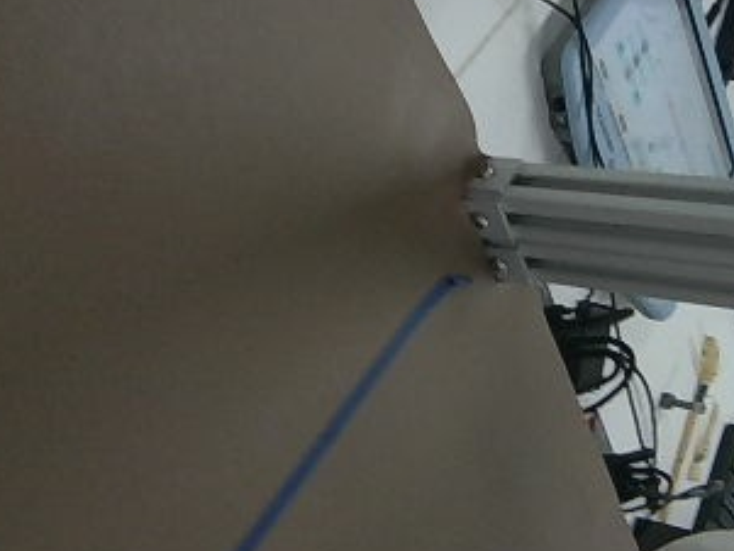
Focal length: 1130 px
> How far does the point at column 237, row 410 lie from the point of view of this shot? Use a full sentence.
From the viewpoint of this photo, the point at column 237, row 410 is 47.7 centimeters away.
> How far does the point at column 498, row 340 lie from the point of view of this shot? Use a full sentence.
From the viewpoint of this photo, the point at column 498, row 340 is 62.1 centimeters away.
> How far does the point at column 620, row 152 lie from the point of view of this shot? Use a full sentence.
From the viewpoint of this photo, the point at column 620, row 152 is 86.5 centimeters away.
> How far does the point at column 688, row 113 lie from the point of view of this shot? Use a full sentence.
From the viewpoint of this photo, the point at column 688, row 113 is 95.5 centimeters away.
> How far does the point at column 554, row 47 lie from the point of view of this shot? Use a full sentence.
From the viewpoint of this photo, the point at column 554, row 47 is 80.6 centimeters away.
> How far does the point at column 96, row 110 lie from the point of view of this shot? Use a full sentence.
From the viewpoint of this photo, the point at column 96, row 110 is 40.4 centimeters away.
